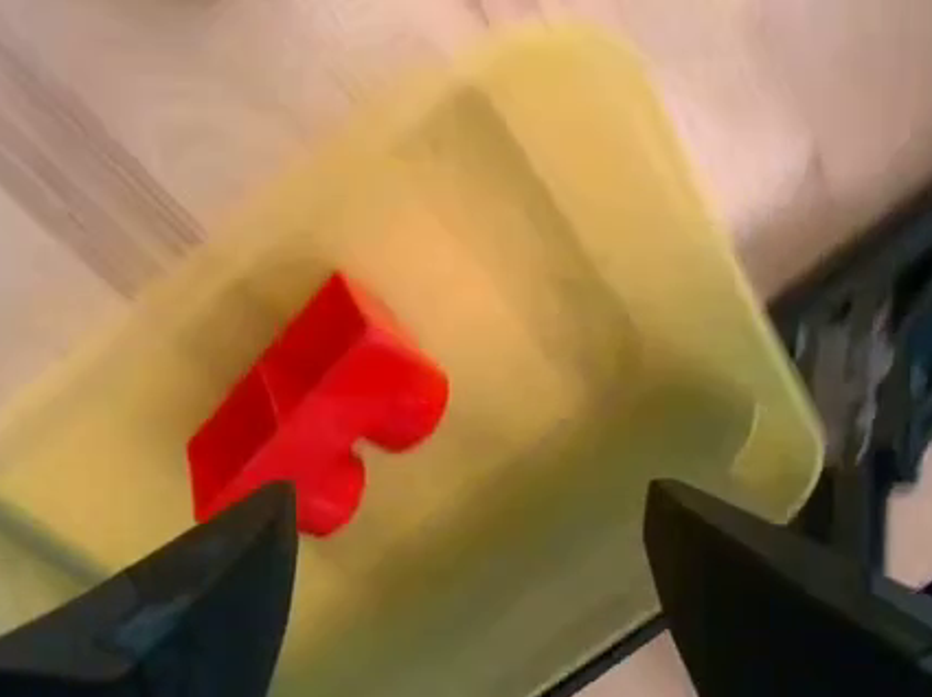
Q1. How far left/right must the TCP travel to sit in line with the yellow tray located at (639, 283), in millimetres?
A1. 47 to the right

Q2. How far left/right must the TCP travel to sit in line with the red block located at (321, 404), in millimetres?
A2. 31 to the left

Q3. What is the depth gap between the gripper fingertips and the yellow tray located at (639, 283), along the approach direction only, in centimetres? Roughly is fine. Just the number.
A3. 9

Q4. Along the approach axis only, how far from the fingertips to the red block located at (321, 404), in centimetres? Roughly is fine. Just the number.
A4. 5

